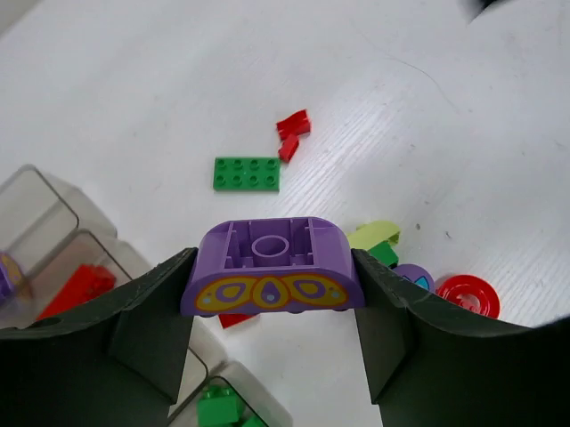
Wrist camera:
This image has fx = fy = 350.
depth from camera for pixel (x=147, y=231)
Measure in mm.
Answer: The depth is 337mm.
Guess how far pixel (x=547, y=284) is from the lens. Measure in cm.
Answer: The camera is 30.2cm from pixel (x=547, y=284).
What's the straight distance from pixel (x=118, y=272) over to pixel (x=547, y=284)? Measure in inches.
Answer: ~15.4in
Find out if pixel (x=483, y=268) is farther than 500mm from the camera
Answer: no
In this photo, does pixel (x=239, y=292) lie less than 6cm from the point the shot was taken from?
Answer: no
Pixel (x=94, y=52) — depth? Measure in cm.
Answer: 38.3cm or so.
